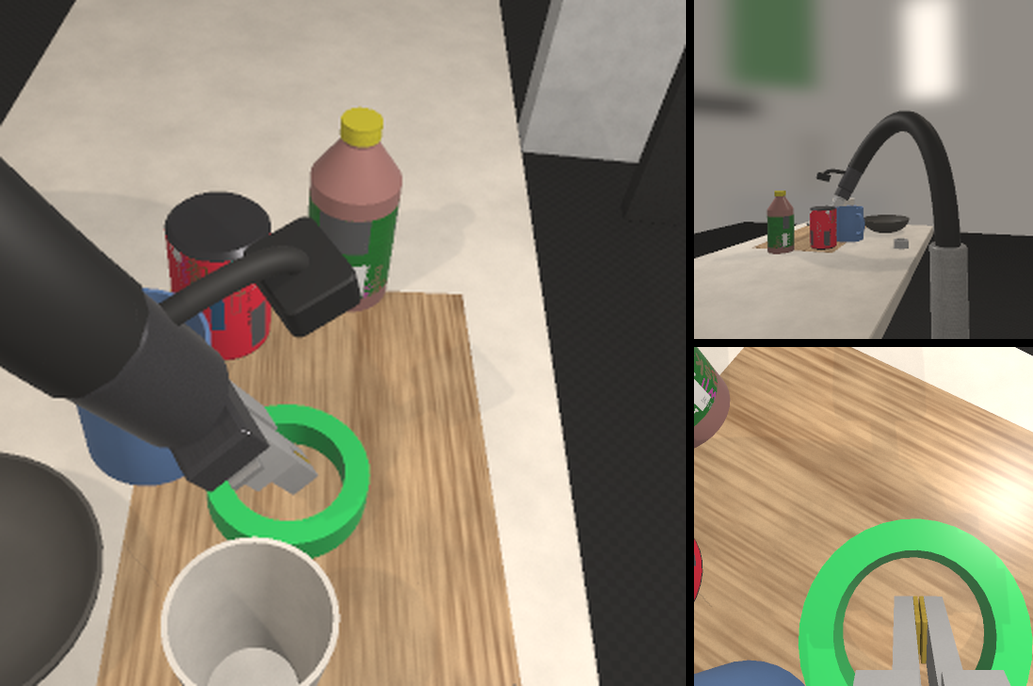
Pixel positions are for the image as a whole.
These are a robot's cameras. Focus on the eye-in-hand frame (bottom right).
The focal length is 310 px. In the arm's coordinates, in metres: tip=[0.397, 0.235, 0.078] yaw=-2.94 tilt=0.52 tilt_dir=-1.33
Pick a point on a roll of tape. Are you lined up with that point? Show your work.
Roll of tape: pixel (913, 543)
Spot straight below the gripper: (916, 614)
Offset right in the image: about -0.001 m
Offset up in the image: about 0.035 m
Image right, in the arm's axes = (cos(yaw), sin(yaw)) = (cos(-2.94), sin(-2.94)) = (-0.980, -0.200)
Image up, in the arm's axes = (-sin(yaw), cos(yaw)) = (0.200, -0.980)
Move = offset right * image right + offset up * image up = -0.001 * (-0.980, -0.200) + 0.035 * (0.200, -0.980) = (0.008, -0.034) m
Goal = tip + move = (0.397, 0.235) + (0.008, -0.034) = (0.405, 0.201) m
Length of the move = sqrt(0.008^2 + (-0.034)^2) = 0.035 m
Lined up (within 0.02 m)? 0.035 >= 0.02, so no
